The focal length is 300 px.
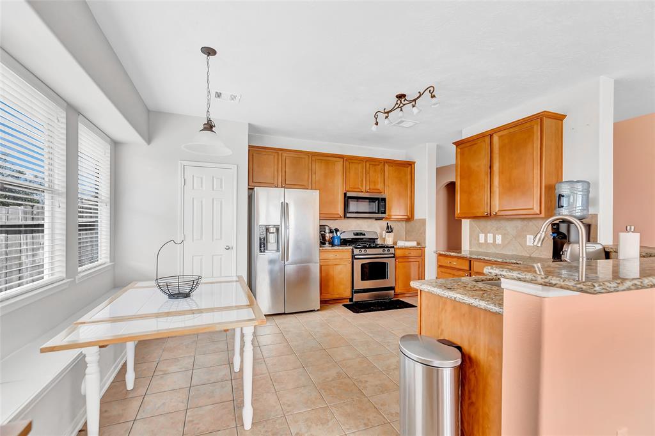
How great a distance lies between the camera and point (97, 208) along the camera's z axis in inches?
120

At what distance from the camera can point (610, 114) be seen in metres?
2.77

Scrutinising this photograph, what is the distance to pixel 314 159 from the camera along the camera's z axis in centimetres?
481

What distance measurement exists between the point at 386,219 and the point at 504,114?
2449mm

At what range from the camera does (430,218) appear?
17.3 ft

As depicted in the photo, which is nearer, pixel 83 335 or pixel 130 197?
pixel 83 335

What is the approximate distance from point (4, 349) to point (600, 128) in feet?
15.1

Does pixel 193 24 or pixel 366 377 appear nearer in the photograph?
pixel 193 24

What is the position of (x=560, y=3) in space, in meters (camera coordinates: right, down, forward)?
(1.43, -1.32, 1.85)

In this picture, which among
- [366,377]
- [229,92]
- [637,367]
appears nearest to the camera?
[637,367]

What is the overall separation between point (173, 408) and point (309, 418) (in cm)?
95

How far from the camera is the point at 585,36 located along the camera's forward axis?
85.3 inches

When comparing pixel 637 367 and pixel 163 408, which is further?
pixel 163 408

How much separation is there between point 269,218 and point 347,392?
2.45 metres

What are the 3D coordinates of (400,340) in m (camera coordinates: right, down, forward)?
(0.39, 0.65, 1.59)

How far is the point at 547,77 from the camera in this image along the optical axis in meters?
2.77

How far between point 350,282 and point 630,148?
13.4ft

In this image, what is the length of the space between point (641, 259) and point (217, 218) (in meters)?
3.81

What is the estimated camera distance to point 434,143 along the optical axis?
205 inches

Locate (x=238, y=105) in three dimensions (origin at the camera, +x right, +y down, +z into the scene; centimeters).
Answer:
(-103, -130, 348)

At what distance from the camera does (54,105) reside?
83.5 inches

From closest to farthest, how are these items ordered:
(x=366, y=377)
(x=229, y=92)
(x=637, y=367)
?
(x=637, y=367)
(x=366, y=377)
(x=229, y=92)

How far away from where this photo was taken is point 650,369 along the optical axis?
52.2 inches
